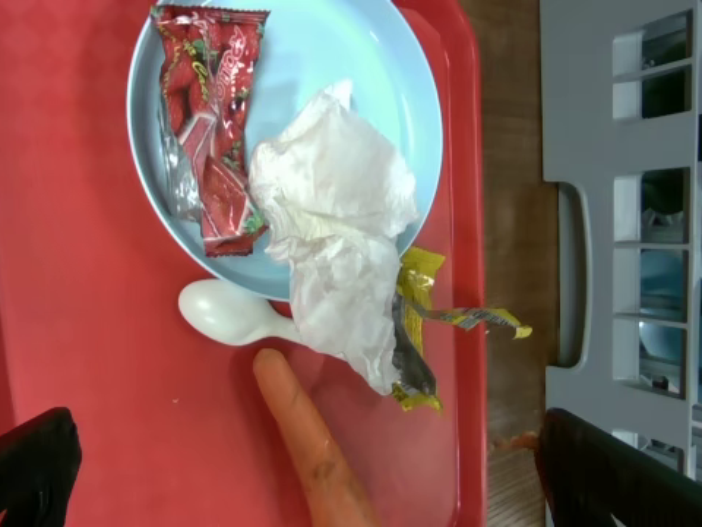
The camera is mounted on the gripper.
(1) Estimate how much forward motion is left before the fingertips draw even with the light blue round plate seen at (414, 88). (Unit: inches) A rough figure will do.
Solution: 9in along the approach axis.
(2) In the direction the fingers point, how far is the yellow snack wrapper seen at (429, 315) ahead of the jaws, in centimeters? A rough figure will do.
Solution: 16cm or so.
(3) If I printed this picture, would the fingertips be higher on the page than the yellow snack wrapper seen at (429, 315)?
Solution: No.
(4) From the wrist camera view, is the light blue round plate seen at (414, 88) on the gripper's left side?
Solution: no
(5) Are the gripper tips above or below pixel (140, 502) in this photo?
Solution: In the photo, the gripper tips are above pixel (140, 502).
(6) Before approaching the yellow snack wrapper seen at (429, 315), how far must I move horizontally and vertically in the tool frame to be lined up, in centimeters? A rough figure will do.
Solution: Go 7cm to the right and 7cm down.
